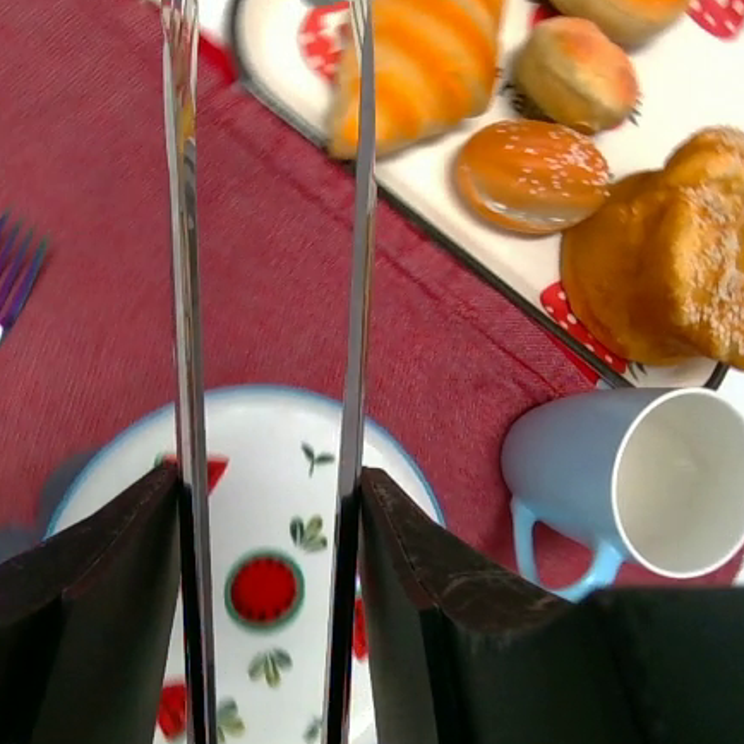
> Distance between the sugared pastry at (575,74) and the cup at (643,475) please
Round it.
0.21 m
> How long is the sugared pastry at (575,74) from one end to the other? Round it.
0.07 m
